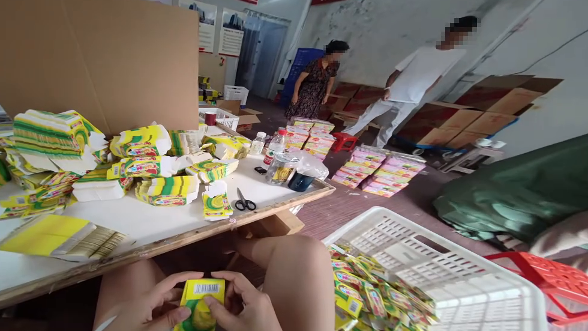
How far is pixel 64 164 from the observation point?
0.311 meters

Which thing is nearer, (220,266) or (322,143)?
(220,266)

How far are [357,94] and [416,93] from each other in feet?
6.269

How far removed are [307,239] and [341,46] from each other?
2658 mm

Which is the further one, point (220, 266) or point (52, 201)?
point (220, 266)

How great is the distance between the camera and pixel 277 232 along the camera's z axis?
61.4 centimetres

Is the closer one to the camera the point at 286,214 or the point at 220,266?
the point at 286,214

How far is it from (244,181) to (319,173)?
26.5 centimetres

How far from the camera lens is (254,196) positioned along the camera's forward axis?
63.3cm

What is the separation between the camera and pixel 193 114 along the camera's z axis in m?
0.693

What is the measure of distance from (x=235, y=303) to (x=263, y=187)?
484 mm

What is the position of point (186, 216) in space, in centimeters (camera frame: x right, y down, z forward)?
(-28.9, 18.7, 44.7)

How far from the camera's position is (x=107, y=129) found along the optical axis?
506 mm

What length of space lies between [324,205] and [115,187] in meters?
1.612

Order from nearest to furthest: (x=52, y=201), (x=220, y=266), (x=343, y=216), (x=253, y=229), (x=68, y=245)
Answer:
(x=68, y=245) → (x=52, y=201) → (x=253, y=229) → (x=220, y=266) → (x=343, y=216)

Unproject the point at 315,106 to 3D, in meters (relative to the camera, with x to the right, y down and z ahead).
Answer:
(0.251, -1.095, 2.982)

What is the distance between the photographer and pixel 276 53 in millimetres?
5595

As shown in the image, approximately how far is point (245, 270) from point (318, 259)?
68.6 cm

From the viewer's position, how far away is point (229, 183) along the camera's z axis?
25.56 inches

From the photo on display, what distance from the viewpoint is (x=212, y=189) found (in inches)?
21.87

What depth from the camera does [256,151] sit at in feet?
3.034

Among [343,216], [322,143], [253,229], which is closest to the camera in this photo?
[253,229]

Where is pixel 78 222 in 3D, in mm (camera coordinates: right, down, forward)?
(-430, 156, 251)
